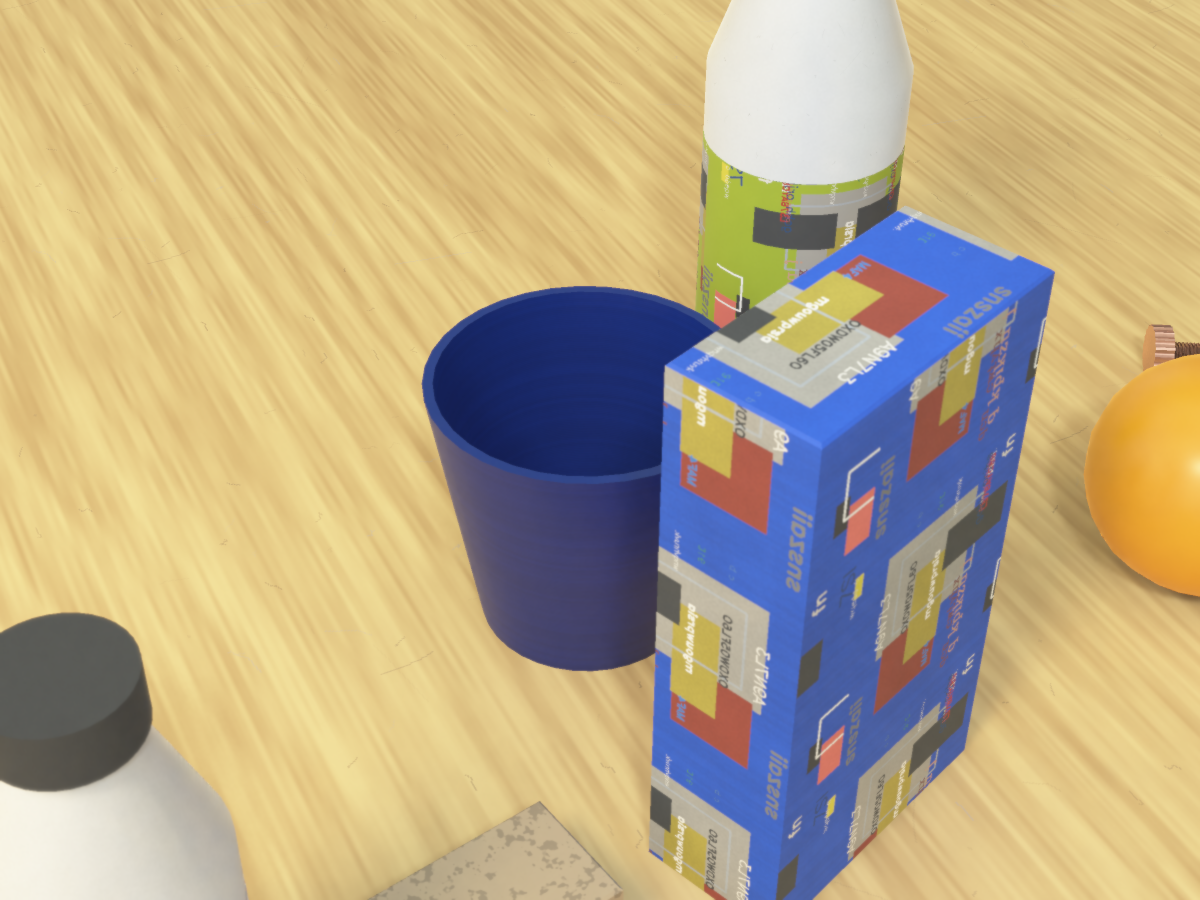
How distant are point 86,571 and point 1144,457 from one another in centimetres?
31.9

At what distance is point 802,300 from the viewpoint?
1.340ft

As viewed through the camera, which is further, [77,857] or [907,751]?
[907,751]

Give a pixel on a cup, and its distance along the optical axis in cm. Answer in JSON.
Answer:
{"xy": [565, 418], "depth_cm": 56.8}

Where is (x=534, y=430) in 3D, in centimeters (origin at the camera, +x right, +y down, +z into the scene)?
(-2.0, -0.6, 56.7)

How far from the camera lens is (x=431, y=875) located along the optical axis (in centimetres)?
45.3

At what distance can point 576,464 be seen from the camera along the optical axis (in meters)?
0.577

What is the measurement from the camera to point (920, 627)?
1.485ft

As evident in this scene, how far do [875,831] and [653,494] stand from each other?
0.351ft

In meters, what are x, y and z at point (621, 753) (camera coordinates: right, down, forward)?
(0.006, 0.084, 0.519)

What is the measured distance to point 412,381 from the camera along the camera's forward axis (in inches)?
25.65

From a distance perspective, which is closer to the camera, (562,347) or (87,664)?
(87,664)

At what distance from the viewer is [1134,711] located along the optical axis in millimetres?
532

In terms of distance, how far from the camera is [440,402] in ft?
1.710

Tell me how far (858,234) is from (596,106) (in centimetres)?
28.0

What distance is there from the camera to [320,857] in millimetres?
490

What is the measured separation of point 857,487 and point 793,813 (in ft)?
0.313

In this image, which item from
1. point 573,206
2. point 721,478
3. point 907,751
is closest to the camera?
point 721,478
